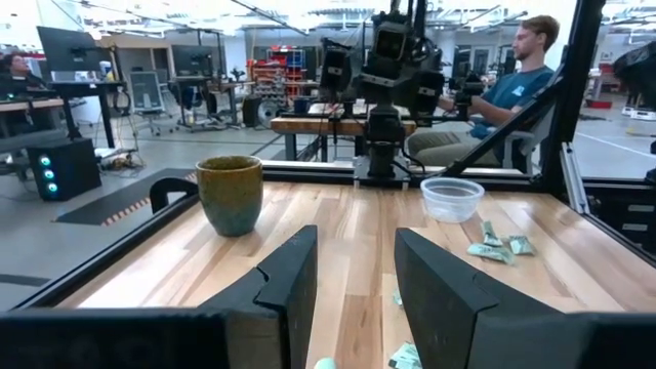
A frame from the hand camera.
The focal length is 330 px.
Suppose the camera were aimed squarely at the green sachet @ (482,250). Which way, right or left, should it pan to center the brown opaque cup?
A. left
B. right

A. left

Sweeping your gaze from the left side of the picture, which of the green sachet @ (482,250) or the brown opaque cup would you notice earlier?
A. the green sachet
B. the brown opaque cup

B. the brown opaque cup

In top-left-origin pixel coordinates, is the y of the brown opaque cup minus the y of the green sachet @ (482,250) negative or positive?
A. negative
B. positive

A. negative

